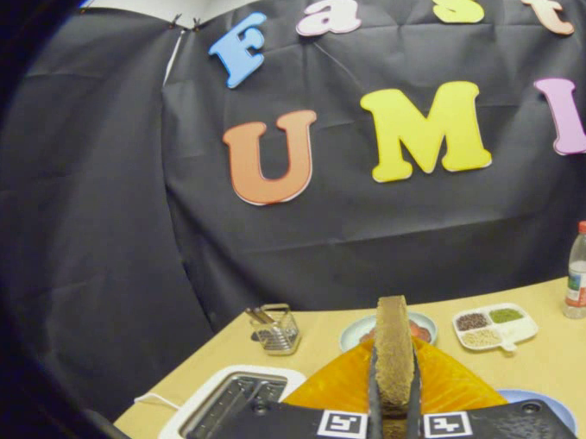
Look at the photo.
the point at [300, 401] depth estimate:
3.1 inches.
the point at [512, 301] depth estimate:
18.6 inches.
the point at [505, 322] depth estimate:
15.5 inches.
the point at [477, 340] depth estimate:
15.0 inches.
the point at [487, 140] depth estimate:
24.3 inches.
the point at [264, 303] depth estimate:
36.5 inches.
